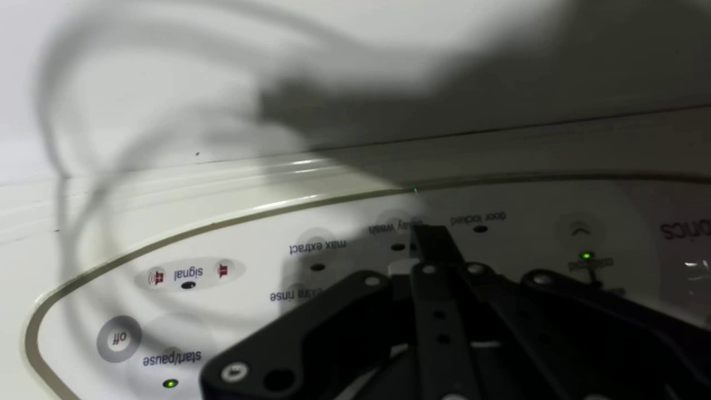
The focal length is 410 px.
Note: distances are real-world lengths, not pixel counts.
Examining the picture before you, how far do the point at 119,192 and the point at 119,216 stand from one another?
1.3cm

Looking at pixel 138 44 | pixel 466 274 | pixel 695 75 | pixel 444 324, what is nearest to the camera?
pixel 444 324

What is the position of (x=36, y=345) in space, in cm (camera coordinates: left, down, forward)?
(13.5, 6.1, 17.2)

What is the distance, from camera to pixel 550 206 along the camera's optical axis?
0.18 meters

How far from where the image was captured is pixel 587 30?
168 millimetres

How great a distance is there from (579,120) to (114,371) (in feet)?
0.78

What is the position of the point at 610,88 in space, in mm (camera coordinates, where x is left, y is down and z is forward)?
(-116, -52, 187)

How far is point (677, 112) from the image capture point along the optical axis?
199mm

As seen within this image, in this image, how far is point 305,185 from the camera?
0.19 meters

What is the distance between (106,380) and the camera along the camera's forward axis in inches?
6.52

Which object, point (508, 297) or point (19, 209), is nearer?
point (508, 297)

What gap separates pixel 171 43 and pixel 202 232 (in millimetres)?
81

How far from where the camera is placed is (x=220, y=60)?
16.6cm

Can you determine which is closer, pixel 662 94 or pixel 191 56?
pixel 191 56

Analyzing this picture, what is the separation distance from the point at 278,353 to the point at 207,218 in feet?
0.38

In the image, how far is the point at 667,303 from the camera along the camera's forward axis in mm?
165

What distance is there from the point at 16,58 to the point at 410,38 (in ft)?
0.51

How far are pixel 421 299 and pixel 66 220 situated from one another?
6.99 inches

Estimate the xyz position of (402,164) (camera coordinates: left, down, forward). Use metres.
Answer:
(-0.021, -0.018, 0.195)

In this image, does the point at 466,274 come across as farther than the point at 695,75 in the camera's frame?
No

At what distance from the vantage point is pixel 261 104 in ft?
0.59

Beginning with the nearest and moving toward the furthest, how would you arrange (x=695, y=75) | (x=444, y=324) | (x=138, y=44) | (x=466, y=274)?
(x=444, y=324) → (x=466, y=274) → (x=138, y=44) → (x=695, y=75)

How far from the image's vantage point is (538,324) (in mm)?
94
